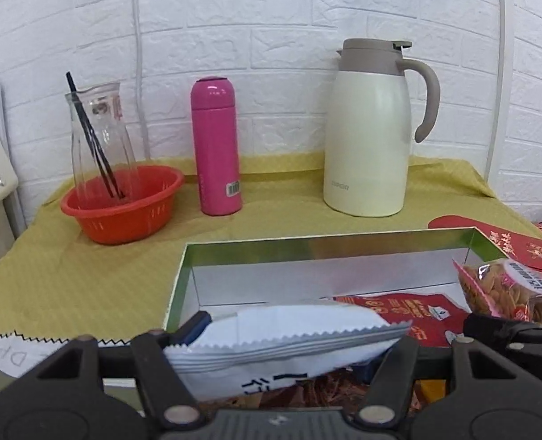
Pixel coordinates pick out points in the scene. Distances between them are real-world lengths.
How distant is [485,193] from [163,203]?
574 mm

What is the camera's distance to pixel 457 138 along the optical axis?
56.6 cm

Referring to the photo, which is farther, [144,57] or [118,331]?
[144,57]

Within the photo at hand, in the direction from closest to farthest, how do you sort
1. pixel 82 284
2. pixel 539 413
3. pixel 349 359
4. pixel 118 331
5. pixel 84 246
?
pixel 539 413 → pixel 349 359 → pixel 118 331 → pixel 82 284 → pixel 84 246

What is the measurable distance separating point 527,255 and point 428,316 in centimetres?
26.6

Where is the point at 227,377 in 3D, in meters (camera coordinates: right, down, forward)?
(-0.014, 0.050, 0.097)

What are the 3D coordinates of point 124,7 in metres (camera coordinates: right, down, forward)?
(-0.239, -0.346, 0.419)

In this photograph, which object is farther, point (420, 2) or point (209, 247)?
point (420, 2)

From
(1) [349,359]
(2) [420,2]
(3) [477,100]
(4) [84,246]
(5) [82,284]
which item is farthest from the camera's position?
(3) [477,100]

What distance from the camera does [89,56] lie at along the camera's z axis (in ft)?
1.464

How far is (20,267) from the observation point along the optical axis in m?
0.362

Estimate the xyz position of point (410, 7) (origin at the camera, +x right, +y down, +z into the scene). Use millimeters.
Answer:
(236, -373, 454)

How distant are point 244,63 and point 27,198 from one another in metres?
0.489

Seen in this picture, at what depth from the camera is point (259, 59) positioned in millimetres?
485

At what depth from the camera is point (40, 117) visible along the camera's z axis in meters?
0.474

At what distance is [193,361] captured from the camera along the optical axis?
9.3cm

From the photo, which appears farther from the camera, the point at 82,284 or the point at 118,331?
the point at 82,284

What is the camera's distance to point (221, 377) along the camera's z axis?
97mm

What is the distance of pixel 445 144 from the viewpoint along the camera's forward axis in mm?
569

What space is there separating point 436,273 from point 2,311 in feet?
1.587

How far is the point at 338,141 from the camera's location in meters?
0.462

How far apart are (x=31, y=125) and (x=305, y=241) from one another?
21.54 inches

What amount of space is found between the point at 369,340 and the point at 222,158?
39.9 centimetres
